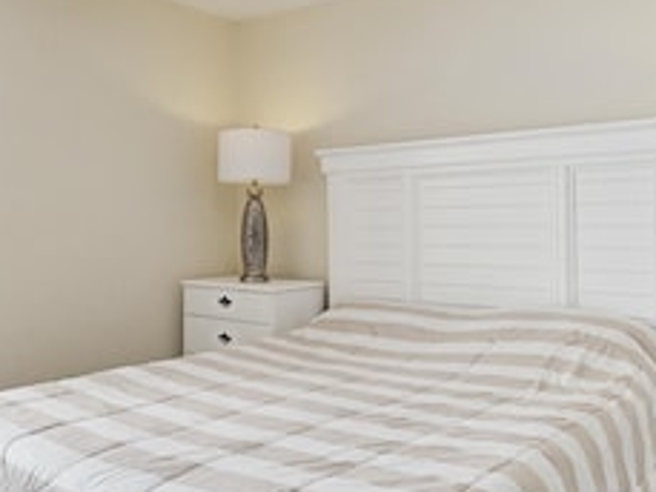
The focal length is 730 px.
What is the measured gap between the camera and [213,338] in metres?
3.52

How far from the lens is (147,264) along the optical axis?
3.53 metres

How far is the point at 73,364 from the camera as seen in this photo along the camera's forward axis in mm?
3160

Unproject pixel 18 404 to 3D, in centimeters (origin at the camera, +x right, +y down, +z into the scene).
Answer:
(-82, 42, 186)

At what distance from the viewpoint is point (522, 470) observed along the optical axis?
4.90 feet

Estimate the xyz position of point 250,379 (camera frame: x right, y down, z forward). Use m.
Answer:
(-0.25, 0.41, 2.27)

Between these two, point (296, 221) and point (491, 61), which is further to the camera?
point (296, 221)

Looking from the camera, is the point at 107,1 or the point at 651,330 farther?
the point at 107,1

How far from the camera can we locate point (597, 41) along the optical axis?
2931mm

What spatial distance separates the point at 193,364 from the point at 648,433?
4.58ft

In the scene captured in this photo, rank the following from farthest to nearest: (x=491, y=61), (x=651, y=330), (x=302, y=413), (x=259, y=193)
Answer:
(x=259, y=193) → (x=491, y=61) → (x=651, y=330) → (x=302, y=413)

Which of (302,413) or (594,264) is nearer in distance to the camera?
(302,413)

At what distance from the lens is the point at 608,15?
9.52 feet

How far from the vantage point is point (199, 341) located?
141 inches

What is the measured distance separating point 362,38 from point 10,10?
164 centimetres

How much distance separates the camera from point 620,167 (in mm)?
2771

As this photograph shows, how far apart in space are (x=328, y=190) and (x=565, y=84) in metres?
1.18

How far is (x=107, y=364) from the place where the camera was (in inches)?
131

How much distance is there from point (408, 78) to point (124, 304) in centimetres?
172

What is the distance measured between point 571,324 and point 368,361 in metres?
0.73

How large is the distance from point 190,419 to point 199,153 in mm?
2248

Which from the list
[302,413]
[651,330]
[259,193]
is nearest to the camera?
[302,413]

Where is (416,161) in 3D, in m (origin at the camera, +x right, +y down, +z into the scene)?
(0.37, -0.38, 3.25)
